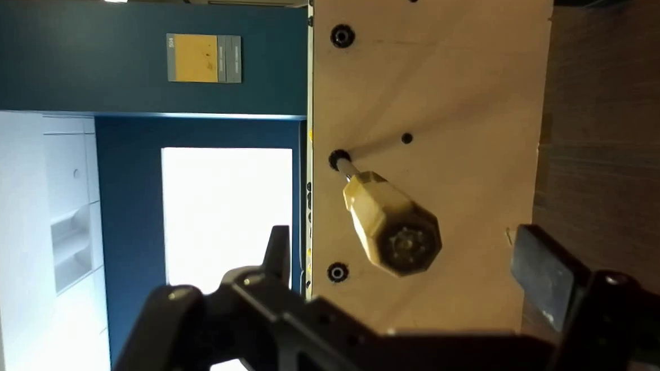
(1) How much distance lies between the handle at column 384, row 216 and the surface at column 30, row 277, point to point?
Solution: 3.55 meters
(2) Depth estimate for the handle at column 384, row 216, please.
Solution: 0.19 meters
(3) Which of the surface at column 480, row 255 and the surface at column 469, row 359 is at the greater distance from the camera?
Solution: The surface at column 480, row 255
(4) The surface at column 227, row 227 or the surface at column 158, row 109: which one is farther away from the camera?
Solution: The surface at column 227, row 227
